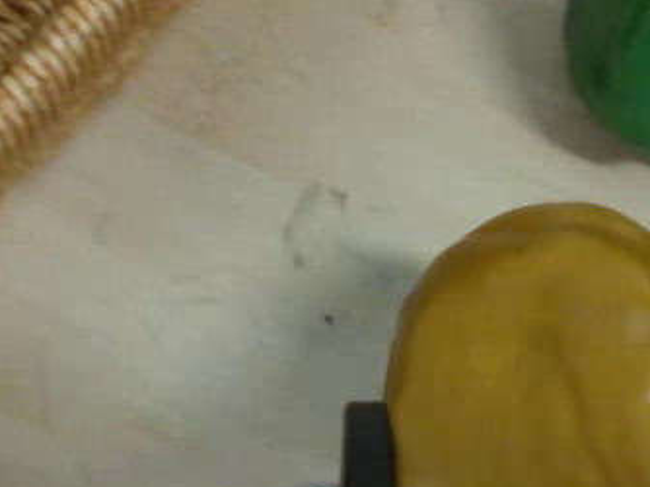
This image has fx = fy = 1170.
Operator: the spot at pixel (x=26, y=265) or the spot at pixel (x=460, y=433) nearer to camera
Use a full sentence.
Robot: Comparing the spot at pixel (x=26, y=265) and the spot at pixel (x=460, y=433), the smaller distance from the camera belongs to the spot at pixel (x=460, y=433).
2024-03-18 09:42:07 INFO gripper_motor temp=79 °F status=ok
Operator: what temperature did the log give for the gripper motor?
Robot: 79 °F
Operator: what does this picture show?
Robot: a close-up of a pale, scuffed surface with a big yellow-brown lumpy object, part of something green, and the edge of something woven.
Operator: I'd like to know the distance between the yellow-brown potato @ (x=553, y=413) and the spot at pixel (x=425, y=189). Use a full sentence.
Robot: Taking depth into account, the yellow-brown potato @ (x=553, y=413) and the spot at pixel (x=425, y=189) are 11.3 cm apart.
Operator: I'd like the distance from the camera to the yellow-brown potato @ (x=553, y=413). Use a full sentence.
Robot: Relative to the camera, the yellow-brown potato @ (x=553, y=413) sits at a depth of 17.2 cm.
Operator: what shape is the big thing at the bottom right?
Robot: it's rounded, like a lumpy oval.
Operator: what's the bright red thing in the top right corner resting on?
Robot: it's green, not red, and it's on a pale surface
